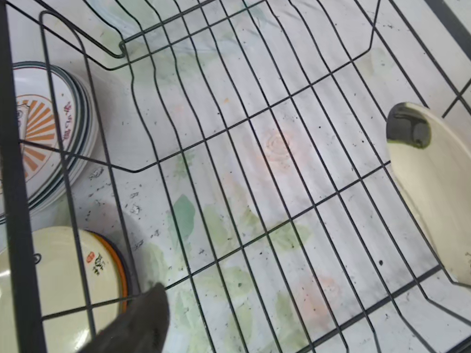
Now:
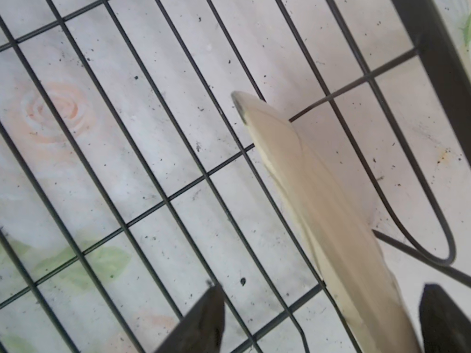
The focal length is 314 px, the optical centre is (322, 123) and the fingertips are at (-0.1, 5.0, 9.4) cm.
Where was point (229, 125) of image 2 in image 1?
[375, 151]
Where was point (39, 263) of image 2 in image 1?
[266, 226]
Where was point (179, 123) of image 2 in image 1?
[347, 149]
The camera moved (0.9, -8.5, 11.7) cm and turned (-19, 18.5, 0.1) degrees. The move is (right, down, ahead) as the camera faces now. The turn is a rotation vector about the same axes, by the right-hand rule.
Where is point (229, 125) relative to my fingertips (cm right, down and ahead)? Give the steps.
In image 1: (375, 151)
Lens distortion: small
Corrected for the turn = (375, 151) rotated by (19, -18.5, -0.1) degrees = (272, 44)
Parallax in y = 44 - 125 = -81 px
Pixels from centre = 44 - 123 = -79 px
Depth = (focal length × move down - pixels from centre × move ahead) / parallax = (314 × (-8.5) - (-79) × 11.7) / (-81) = (-2669 - (-924.3)) / (-81) = -1744.7 / (-81) = 21.5 cm
Right of the camera = (x - centre x) × depth / focal length = (229 - 322) × 21.5 / 314 = -6.4 cm
Down from the camera = (y - centre y) × depth / focal length = (125 - 123) × 21.5 / 314 = 0.1 cm
From the fingertips = (right, down, depth) - fingertips = (-6.4, 0.1, 21.5) - (-0.1, 5.0, 9.4) = (-6.3, -4.9, 12.1) cm
Between the fingers? no
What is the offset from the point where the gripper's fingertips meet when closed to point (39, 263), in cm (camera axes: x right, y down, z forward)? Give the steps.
In image 1: (266, 226)
Lens distortion: small
Corrected for the turn = (266, 226) rotated by (19, -18.5, -0.1) degrees = (157, 123)
Parallax in y = 123 - 263 = -140 px
Pixels from centre = 123 - 123 = 0 px
Depth = (focal length × move down - pixels from centre × move ahead) / parallax = (314 × (-8.5) - 0 × 11.7) / (-140) = (-2669 - 0) / (-140) = -2669 / (-140) = 19.1 cm
Right of the camera ≈ -17.3 cm
Down from the camera ≈ 7.9 cm
From the fingertips = (right, down, depth) - fingertips = (-17.3, 7.9, 19.1) - (-0.1, 5.0, 9.4) = (-17.2, 2.9, 9.7) cm
Between the fingers? no
